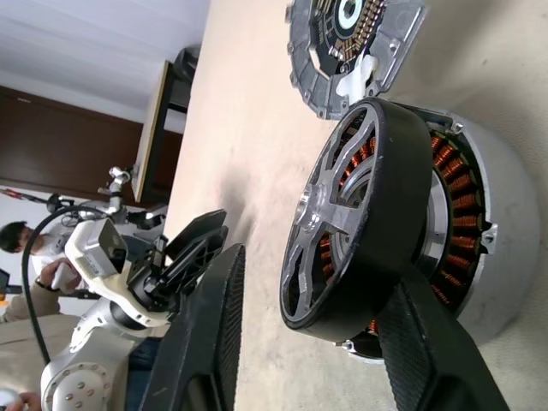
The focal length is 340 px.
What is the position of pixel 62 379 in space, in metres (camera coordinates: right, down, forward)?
(-0.181, 0.151, 0.294)

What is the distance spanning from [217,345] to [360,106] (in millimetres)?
79

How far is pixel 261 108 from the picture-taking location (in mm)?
350

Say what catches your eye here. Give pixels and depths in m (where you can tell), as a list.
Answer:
- spoked rotor (355,218)
- motor housing (479,248): 0.095 m

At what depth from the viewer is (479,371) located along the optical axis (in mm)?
62

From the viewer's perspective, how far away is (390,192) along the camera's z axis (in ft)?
0.25

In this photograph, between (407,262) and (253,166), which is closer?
(407,262)

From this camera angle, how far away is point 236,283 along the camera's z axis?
85mm

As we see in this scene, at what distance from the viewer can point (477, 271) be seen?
0.10m

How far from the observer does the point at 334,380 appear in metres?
0.17

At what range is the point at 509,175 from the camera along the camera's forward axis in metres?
0.10

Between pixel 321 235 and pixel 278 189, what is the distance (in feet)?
0.54

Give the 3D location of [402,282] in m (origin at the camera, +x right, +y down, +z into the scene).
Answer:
(0.029, 0.017, 0.075)

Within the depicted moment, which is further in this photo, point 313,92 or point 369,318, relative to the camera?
point 313,92

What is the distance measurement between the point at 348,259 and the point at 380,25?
11.2 centimetres

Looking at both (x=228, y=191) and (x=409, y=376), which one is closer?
(x=409, y=376)

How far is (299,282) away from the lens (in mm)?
119

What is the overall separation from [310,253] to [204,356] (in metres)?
0.07
